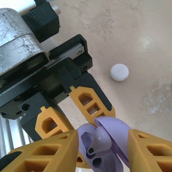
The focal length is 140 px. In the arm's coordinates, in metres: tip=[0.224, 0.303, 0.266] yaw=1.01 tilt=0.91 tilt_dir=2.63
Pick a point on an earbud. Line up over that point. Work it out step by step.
Earbud: pixel (101, 140)
Spot straight below the gripper: (103, 136)
Offset right in the picture: about -0.002 m
Offset up in the picture: about -0.002 m
Picture right, in the arm's axes = (cos(yaw), sin(yaw)) = (cos(1.01), sin(1.01)) = (0.532, 0.847)
Picture up, in the arm's axes = (-sin(yaw), cos(yaw)) = (-0.847, 0.532)
Move = offset right * picture right + offset up * picture up = -0.002 * (0.532, 0.847) + (-0.002) * (-0.847, 0.532) = (0.001, -0.003) m
Goal = tip + move = (0.224, 0.303) + (0.001, -0.003) = (0.225, 0.300) m
Distance to move = sqrt(0.001^2 + (-0.003)^2) = 0.003 m
Lined up before the move (within 0.02 m)? 0.003 < 0.02, so yes
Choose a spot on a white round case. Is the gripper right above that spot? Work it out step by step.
White round case: pixel (119, 72)
Spot straight below the gripper: (103, 136)
Offset right in the picture: about 0.027 m
Offset up in the picture: about 0.182 m
Picture right, in the arm's axes = (cos(yaw), sin(yaw)) = (cos(1.01), sin(1.01)) = (0.532, 0.847)
Picture up, in the arm's axes = (-sin(yaw), cos(yaw)) = (-0.847, 0.532)
Move = offset right * picture right + offset up * picture up = 0.027 * (0.532, 0.847) + 0.182 * (-0.847, 0.532) = (-0.140, 0.120) m
Goal = tip + move = (0.224, 0.303) + (-0.140, 0.120) = (0.084, 0.423) m
Distance to move = sqrt((-0.140)^2 + 0.120^2) = 0.184 m
Lined up (within 0.02 m)? 0.184 >= 0.02, so no
